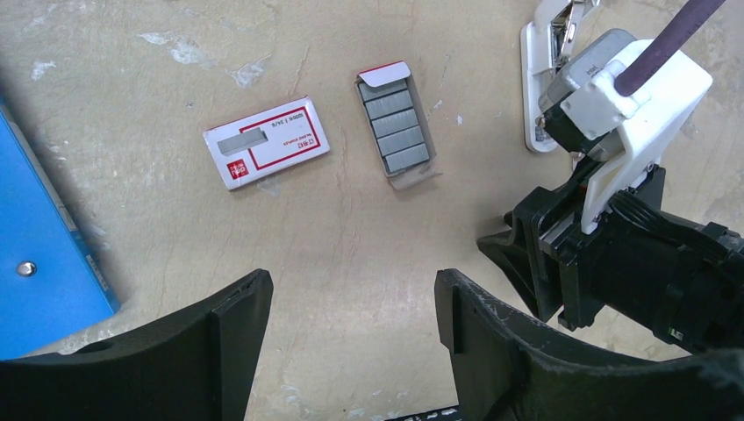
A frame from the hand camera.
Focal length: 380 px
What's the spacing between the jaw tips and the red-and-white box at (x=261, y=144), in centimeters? Roughly 12.3 centimeters
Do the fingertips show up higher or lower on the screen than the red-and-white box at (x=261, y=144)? Lower
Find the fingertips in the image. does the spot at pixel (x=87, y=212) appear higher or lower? Higher
